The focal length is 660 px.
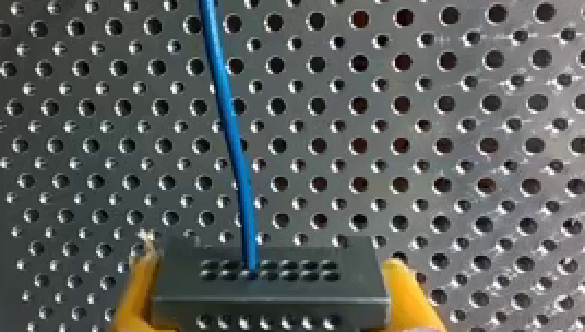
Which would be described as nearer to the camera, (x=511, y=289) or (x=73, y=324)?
(x=511, y=289)

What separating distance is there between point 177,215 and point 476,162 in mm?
154

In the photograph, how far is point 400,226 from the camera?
1.109ft

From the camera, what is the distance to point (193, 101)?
0.329 meters

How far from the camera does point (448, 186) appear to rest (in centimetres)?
32.8

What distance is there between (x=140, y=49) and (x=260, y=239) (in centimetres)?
11.6

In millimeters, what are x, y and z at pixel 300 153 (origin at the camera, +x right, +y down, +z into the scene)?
(4, -6, 330)

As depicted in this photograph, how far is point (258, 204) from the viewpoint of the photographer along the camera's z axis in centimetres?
34.1

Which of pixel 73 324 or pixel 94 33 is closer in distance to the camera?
pixel 94 33

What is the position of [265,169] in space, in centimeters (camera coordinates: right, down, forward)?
(-1.4, 0.2, 33.5)

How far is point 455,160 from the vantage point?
321 millimetres

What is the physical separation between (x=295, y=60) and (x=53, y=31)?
0.123 metres

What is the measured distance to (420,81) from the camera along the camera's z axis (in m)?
0.316

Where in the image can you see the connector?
[271,285]

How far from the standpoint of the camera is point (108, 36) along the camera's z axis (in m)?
0.326

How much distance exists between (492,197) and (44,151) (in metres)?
0.232

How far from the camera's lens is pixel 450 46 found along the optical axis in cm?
30.7

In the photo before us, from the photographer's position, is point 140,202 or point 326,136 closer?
point 326,136
